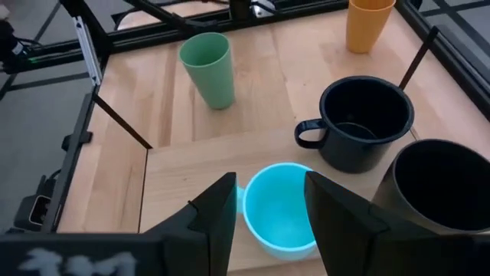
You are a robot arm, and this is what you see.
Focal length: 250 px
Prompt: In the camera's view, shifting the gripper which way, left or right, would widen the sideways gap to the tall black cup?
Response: left

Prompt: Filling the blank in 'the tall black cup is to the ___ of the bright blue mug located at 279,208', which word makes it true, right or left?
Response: right

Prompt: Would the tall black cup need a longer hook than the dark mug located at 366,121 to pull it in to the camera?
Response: no

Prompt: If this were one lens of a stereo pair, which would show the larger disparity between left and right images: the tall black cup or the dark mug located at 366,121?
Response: the tall black cup

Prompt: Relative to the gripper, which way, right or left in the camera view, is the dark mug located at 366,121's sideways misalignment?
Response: right

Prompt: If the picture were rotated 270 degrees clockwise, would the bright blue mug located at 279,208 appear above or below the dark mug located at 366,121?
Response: below

